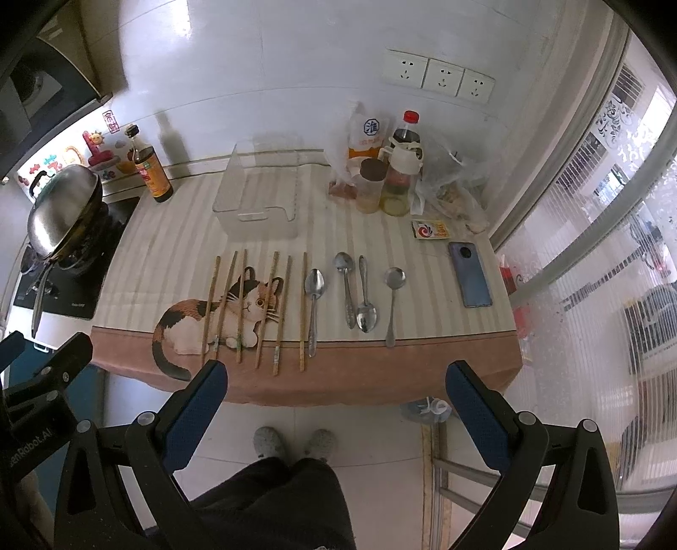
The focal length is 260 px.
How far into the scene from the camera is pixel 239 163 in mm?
575

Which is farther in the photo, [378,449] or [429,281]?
[378,449]

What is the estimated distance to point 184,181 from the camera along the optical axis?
0.625 m

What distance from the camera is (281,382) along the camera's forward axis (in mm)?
416

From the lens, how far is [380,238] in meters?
0.560

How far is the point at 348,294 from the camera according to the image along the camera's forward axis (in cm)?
49.1

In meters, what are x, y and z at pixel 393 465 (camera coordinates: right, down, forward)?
(0.254, 0.822, 0.994)

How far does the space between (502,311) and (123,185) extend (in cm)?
115.3

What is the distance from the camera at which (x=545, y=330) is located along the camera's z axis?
505mm

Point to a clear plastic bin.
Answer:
(262, 191)

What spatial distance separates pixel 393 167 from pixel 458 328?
1.145 feet

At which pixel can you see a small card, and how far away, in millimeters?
(430,231), 568 millimeters

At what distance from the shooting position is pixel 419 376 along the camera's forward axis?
1.418 feet

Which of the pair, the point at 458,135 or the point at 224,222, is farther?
the point at 458,135

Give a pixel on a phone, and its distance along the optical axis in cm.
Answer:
(470, 275), 52.3 cm

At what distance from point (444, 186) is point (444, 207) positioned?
0.056 metres

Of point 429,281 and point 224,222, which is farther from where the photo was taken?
point 429,281

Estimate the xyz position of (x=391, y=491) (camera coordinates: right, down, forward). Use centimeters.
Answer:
(24.7, 94.8, 93.0)

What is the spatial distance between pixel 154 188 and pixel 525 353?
110.8 centimetres

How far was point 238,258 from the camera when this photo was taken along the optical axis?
519mm
